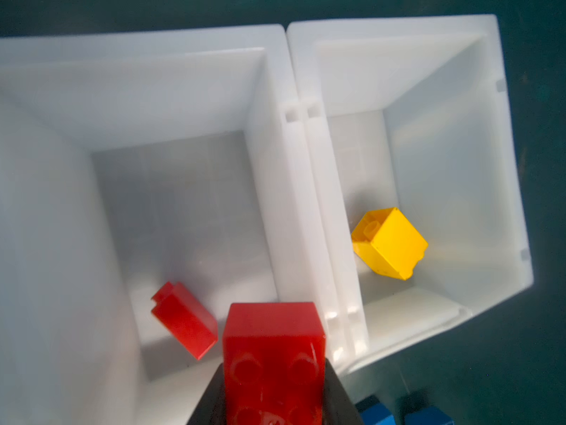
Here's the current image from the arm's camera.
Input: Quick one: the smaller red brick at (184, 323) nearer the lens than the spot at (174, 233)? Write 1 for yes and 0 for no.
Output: 1
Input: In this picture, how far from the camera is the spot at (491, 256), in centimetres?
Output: 15.2 centimetres
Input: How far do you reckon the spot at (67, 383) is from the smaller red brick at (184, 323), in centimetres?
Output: 5.5 centimetres
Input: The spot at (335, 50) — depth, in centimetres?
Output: 11.7 centimetres
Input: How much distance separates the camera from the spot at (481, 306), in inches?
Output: 6.4 inches
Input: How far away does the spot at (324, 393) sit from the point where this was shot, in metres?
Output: 0.073 metres
